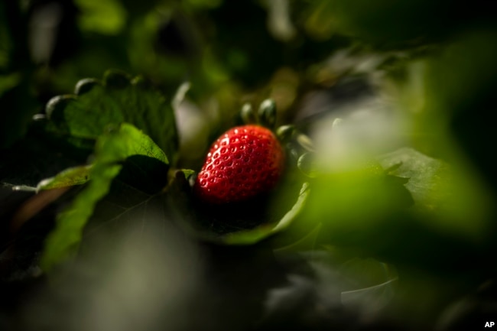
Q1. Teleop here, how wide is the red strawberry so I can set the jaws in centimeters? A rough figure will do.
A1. Approximately 2 centimetres

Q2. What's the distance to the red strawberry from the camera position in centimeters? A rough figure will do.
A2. Approximately 23 centimetres

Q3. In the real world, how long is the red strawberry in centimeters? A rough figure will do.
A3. Approximately 3 centimetres

